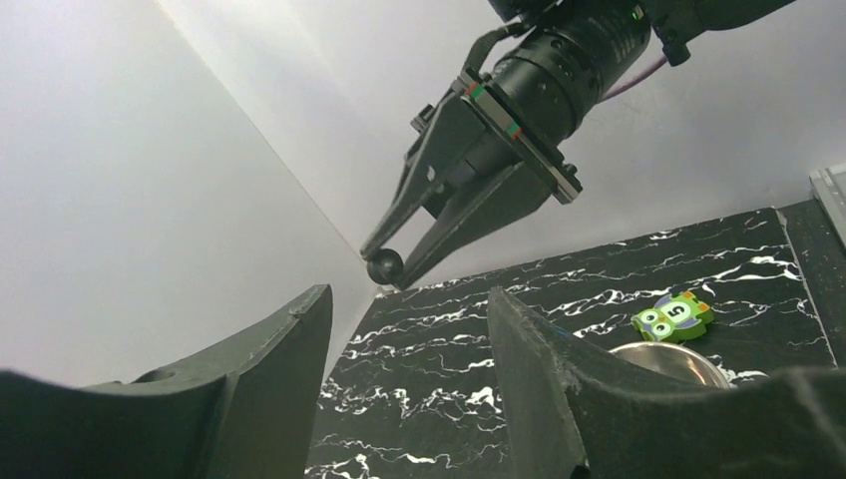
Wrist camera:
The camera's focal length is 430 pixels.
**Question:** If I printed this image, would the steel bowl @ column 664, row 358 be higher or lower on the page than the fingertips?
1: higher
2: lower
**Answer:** 2

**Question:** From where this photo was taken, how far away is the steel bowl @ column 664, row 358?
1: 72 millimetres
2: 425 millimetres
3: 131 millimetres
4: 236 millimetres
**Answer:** 2

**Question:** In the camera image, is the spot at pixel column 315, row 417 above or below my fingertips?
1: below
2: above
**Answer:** 1

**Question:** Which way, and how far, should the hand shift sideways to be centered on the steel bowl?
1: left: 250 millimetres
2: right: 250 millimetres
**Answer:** 2

